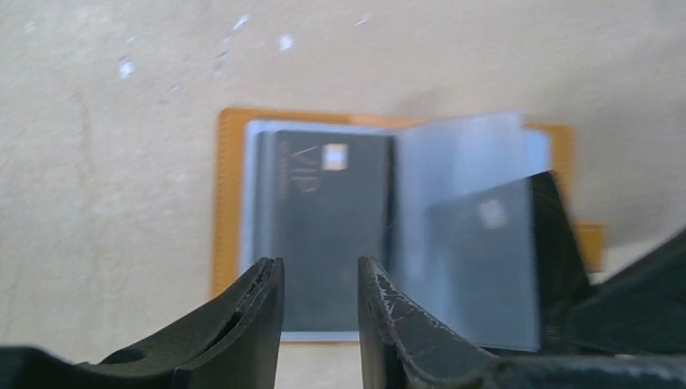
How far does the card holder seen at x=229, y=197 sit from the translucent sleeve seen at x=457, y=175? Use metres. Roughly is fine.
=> 0.10 m
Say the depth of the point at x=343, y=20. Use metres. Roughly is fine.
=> 0.21 m
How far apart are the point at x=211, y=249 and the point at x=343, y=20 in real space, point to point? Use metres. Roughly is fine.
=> 0.12 m
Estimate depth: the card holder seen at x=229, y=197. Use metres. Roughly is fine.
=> 0.21 m
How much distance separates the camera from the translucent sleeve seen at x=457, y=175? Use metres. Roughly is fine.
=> 0.18 m
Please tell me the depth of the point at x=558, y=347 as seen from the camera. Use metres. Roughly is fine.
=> 0.17 m
